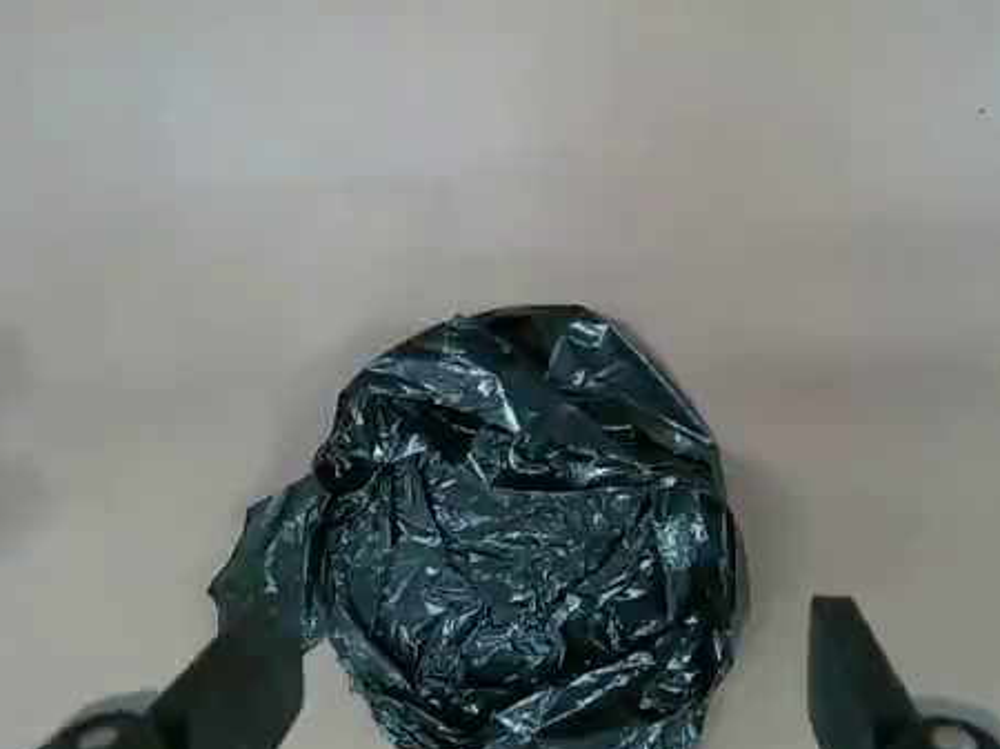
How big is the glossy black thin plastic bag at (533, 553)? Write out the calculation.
Physical size ~ 32.8 cm
Endpoints: (336, 409), (714, 686)
Size in the image = sqrt((714 - 336)**2 + (686 - 409)**2) = 469 px
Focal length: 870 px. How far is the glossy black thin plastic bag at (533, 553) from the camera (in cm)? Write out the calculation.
Depth = focal length * physical size / size in the image = 870 * 32.8 / 469 = 60.8 cm
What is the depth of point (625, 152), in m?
0.596
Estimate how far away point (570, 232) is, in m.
0.607
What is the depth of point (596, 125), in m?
0.594
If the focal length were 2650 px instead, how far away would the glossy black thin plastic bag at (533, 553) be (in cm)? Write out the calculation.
Depth = focal length * physical size / size in the image = 2650 * 32.8 / 469 = 185.3 cm
